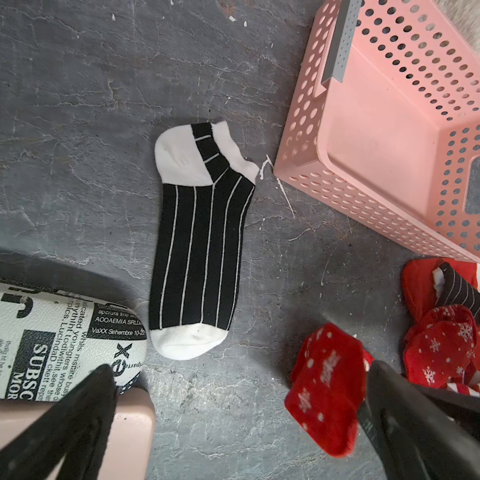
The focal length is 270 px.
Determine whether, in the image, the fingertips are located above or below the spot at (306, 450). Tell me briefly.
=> In the image, the fingertips are above the spot at (306, 450).
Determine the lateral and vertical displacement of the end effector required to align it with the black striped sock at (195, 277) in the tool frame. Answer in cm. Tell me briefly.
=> Move 3.9 centimeters left and 4.9 centimeters down.
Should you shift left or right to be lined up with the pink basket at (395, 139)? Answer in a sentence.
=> From the hand's current position, the pink basket at (395, 139) is to the right.
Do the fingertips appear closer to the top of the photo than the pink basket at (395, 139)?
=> No.
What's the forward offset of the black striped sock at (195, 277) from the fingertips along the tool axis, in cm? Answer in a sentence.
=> The fingertips would come level with the black striped sock at (195, 277) after a forward move of 12.5 centimeters.
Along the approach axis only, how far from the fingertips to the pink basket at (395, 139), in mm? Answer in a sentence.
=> The approach-axis offset between the TCP and the pink basket at (395, 139) is 318 millimeters.
